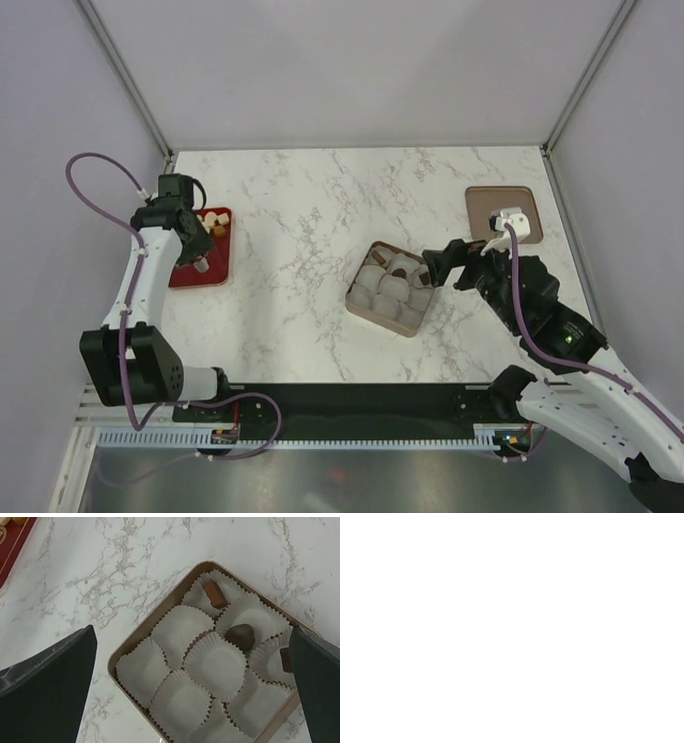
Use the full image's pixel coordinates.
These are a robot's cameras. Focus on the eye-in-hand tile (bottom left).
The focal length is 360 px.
### Say whether the tan box at 117,663 is left of the gripper.
Yes

### If we only count the gripper's forward direction, how far is the tan box at 117,663 from the fingertips? In mm, please. Write numbers in words.
One hundred twenty-six millimetres

